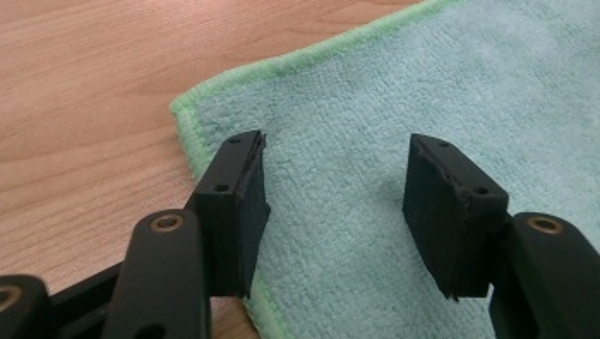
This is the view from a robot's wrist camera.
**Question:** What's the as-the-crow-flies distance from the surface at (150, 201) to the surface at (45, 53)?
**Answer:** 6.7 centimeters

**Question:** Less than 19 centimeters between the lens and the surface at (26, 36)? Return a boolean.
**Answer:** True

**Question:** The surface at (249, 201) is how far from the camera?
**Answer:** 8.0 centimeters

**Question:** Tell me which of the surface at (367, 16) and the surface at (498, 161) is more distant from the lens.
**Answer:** The surface at (367, 16)

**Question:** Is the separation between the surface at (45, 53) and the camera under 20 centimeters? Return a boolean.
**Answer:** True

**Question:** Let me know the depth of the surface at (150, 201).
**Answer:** 10.9 centimeters

